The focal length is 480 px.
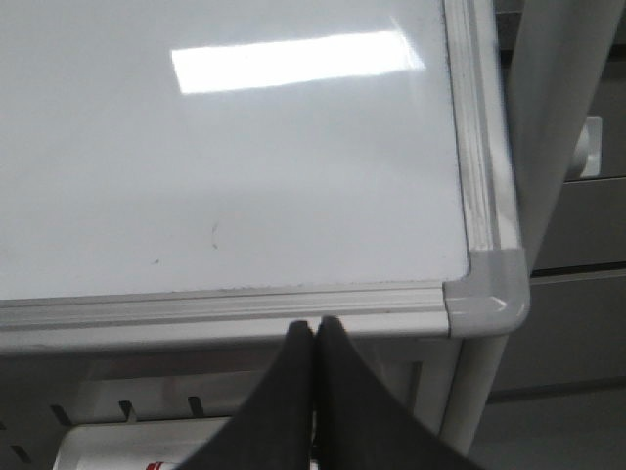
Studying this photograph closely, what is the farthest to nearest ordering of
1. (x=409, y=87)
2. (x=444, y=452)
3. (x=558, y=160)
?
(x=409, y=87) → (x=558, y=160) → (x=444, y=452)

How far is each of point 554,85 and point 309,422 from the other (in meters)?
0.144

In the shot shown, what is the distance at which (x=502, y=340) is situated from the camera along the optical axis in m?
0.228

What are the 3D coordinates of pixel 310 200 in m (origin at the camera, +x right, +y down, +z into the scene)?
(-0.003, -0.010, 0.189)

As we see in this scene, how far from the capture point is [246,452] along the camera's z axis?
6.4 cm

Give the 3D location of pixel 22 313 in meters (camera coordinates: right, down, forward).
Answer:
(-0.108, 0.033, 0.177)

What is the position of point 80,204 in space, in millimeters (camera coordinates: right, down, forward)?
(-92, -8, 188)

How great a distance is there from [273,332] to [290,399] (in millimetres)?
97

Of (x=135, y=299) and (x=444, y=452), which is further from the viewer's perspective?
(x=135, y=299)

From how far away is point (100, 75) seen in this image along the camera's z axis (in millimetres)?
198

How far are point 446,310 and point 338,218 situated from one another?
0.053 metres

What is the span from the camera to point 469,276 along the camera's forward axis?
0.181 meters

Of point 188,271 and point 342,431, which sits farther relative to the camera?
point 188,271

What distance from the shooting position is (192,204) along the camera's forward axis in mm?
189

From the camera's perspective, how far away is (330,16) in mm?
205

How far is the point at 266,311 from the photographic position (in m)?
0.178

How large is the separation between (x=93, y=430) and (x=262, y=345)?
0.198 m

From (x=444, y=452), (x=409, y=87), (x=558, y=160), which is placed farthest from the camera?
(x=409, y=87)

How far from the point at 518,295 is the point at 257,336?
0.321 ft

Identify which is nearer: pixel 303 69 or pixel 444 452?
pixel 444 452

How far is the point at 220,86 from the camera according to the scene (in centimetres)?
19.8

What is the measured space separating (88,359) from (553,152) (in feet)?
0.619

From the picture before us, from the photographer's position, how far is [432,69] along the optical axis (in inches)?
7.84
